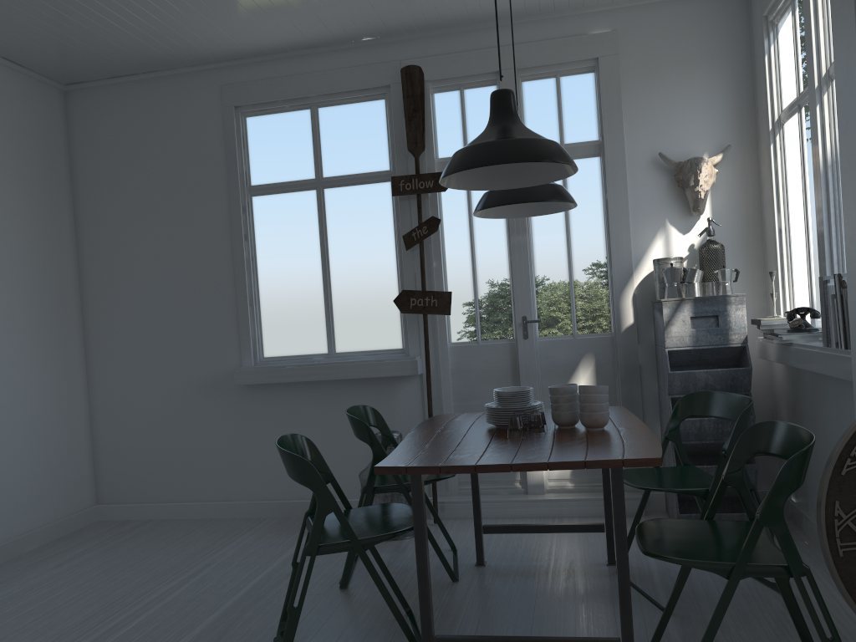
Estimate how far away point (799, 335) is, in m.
4.264
